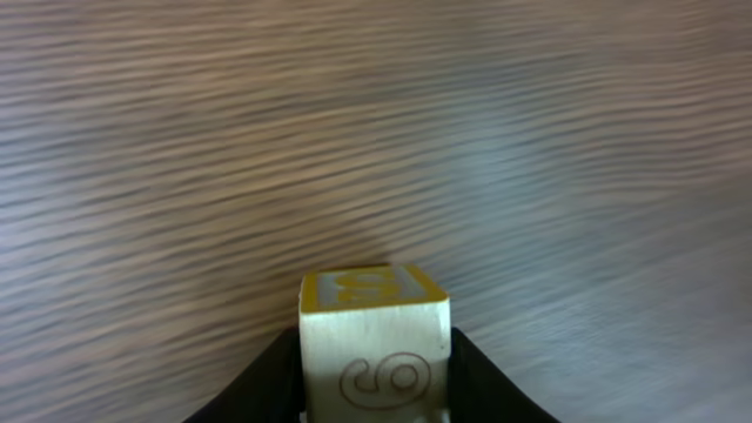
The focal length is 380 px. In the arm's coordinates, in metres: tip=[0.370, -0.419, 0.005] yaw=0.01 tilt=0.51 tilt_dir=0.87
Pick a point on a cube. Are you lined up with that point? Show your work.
Cube: pixel (376, 320)
Going straight down, the gripper lands at: (374, 347)
Error right in the image ≈ -0.007 m
Error up in the image ≈ 0.014 m
Image right, in the arm's axes = (cos(yaw), sin(yaw)) = (cos(0.01), sin(0.01)) = (1.000, 0.010)
Image up, in the arm's axes = (-sin(yaw), cos(yaw)) = (-0.010, 1.000)
Move = error right × image right + error up × image up = -0.007 × (1.000, 0.010) + 0.014 × (-0.010, 1.000) = (-0.007, 0.014) m
Goal = tip + move = (0.370, -0.419) + (-0.007, 0.014) = (0.363, -0.405) m
Length of the move = √((-0.007)² + 0.014²) = 0.016 m
Lined up (within 0.02 m)? 0.016 < 0.02, so yes
